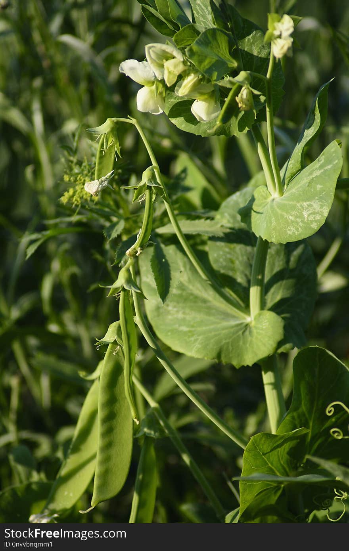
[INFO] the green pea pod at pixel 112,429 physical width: 1.4 cm
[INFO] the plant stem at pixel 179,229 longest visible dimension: 9.8 cm
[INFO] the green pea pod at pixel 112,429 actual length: 6.6 cm
